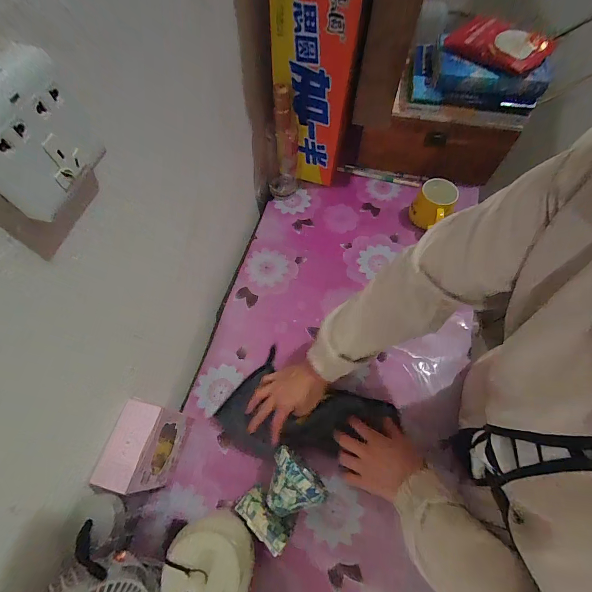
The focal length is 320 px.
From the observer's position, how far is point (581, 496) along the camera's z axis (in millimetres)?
213

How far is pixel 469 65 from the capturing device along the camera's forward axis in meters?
0.72

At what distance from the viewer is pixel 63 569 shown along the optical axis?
38.1 cm

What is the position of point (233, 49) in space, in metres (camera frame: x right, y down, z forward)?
(-0.105, -0.416, 0.533)

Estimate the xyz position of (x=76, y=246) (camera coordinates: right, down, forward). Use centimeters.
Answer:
(-46.0, -10.4, 66.2)

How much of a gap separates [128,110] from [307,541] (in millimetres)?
879

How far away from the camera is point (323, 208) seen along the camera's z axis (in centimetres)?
82.6

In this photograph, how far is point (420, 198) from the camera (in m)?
0.78

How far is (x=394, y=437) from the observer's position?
528 mm

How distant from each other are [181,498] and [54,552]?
17.9 cm

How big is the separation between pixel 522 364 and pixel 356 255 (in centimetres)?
52.0

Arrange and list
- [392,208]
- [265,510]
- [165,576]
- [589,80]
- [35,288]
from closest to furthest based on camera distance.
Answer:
1. [165,576]
2. [265,510]
3. [35,288]
4. [392,208]
5. [589,80]

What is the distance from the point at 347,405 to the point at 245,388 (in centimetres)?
19.5

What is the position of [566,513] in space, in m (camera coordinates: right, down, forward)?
(0.189, 0.152, 0.221)

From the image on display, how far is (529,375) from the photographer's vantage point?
0.863 feet

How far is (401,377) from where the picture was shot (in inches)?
24.42

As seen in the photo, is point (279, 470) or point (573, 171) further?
point (279, 470)

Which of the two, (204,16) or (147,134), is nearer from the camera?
(204,16)

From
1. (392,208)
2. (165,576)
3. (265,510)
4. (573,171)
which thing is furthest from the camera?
(392,208)

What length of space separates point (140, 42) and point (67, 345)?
0.58 m

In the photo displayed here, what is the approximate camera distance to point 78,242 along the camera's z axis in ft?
2.17

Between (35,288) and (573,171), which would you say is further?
(35,288)

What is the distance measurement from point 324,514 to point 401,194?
774 millimetres
